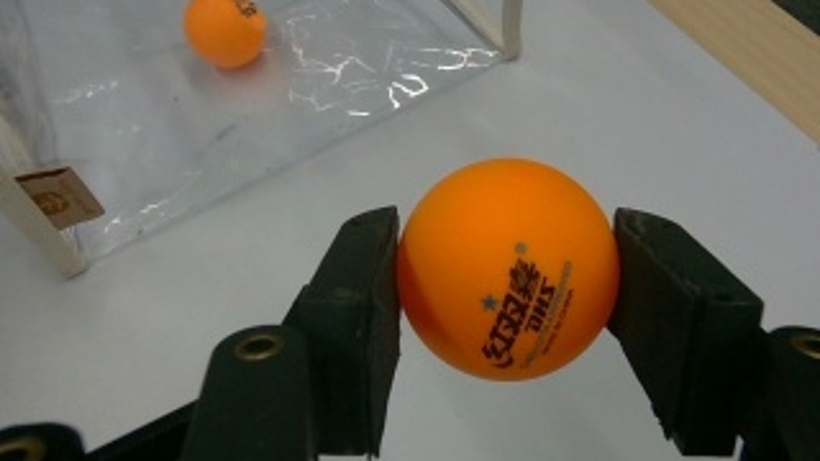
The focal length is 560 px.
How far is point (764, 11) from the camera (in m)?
0.37
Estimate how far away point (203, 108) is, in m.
0.29
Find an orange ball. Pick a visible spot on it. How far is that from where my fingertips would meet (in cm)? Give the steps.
Where the fingertips would meet: pixel (504, 251), depth ≈ 11.2 cm
Orange ball: pixel (508, 257), depth ≈ 7.2 cm
Ahead = object depth − fingertip depth = 7.2 − 11.2 = -4.0 cm
Right of the fingertips ≈ -0.3 cm
Down from the fingertips ≈ -0.2 cm
Straight-line distance = √(ahead² + right² + down²) = √((-4.0)² + (-0.3)² + (-0.2)²) = 4.0 cm
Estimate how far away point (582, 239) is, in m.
0.08
